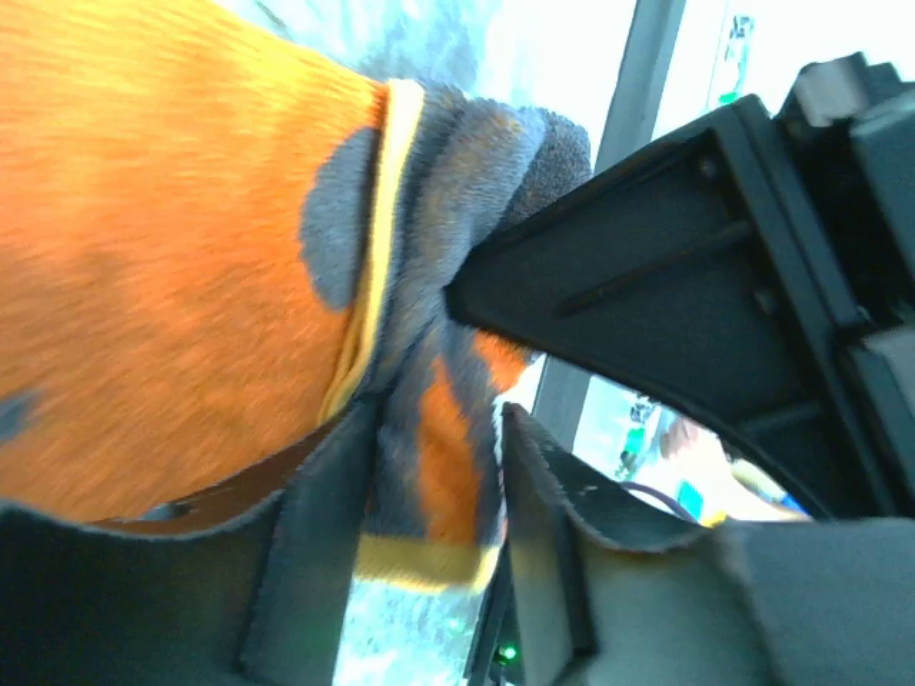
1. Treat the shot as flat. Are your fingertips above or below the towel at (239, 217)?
below
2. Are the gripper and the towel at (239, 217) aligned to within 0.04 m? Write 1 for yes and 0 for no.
0
